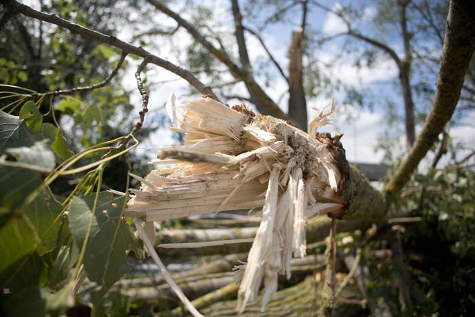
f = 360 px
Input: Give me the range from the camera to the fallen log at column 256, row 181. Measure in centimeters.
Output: 66.9
